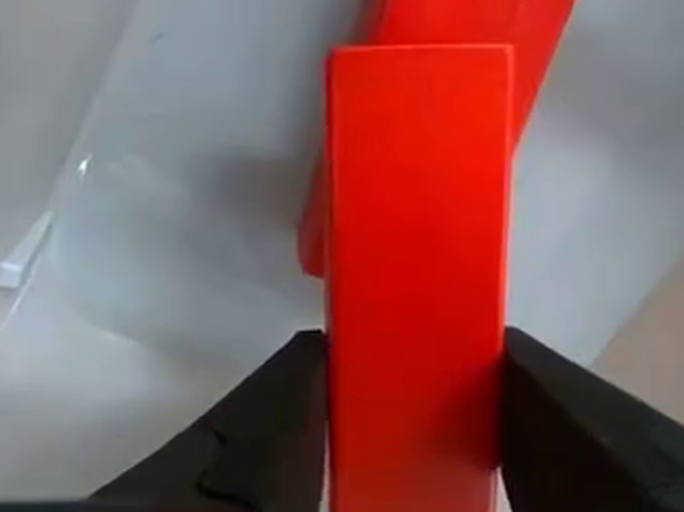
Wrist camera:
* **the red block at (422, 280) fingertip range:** 22 millimeters
